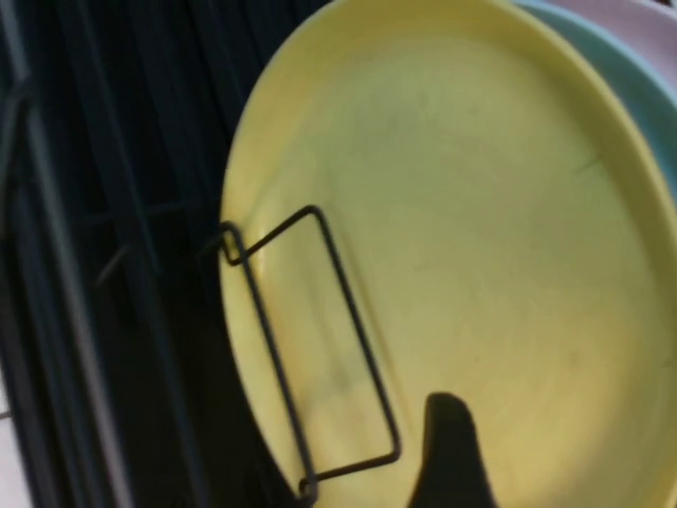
### From the camera's point of view, is the spot at pixel (x=414, y=463) or the spot at pixel (x=453, y=476) farther away?
The spot at pixel (x=414, y=463).

### What distance separates the spot at pixel (x=414, y=463) from the spot at pixel (x=453, y=476)? Measure in m.
0.126 m.

